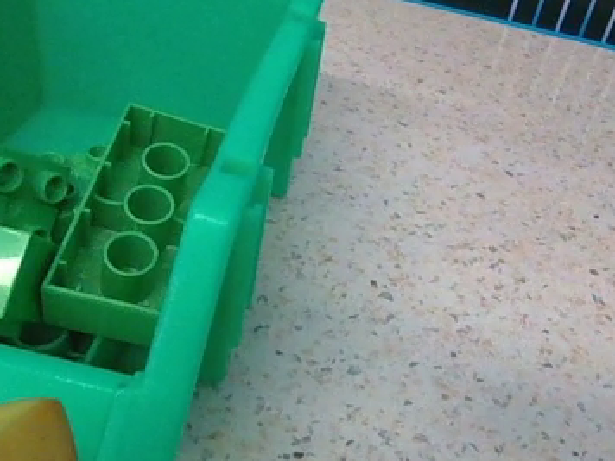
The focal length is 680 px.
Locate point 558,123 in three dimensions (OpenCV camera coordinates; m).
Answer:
(0.137, -0.058, 0.353)

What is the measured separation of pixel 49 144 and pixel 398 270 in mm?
141

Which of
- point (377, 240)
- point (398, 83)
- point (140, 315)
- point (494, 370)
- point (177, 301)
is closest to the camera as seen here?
point (177, 301)

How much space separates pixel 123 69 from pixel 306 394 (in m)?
0.14

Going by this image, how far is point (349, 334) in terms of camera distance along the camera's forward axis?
0.23 meters

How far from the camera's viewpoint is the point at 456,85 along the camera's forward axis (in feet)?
1.21

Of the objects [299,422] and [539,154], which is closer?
[299,422]

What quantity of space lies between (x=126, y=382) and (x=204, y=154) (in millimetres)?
80

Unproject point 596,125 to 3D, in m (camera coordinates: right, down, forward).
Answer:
(0.161, -0.058, 0.357)

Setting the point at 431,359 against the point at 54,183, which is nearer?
the point at 54,183

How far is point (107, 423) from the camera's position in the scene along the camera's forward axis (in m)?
0.14

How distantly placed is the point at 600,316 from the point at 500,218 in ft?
0.20

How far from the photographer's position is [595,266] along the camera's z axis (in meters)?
0.27

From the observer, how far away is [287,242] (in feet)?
0.84

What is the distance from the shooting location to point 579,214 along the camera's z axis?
0.962ft

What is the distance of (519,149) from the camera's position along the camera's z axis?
1.073 feet

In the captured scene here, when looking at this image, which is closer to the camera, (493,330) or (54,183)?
(54,183)

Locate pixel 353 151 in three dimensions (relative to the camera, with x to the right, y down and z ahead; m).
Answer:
(0.021, -0.036, 0.306)

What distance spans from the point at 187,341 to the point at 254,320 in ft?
0.30

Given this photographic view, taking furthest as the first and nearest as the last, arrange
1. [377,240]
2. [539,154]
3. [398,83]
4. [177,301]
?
[398,83] → [539,154] → [377,240] → [177,301]

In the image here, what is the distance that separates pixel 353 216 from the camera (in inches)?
10.72

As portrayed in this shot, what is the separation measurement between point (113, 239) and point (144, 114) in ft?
0.14

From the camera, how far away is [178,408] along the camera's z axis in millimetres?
137
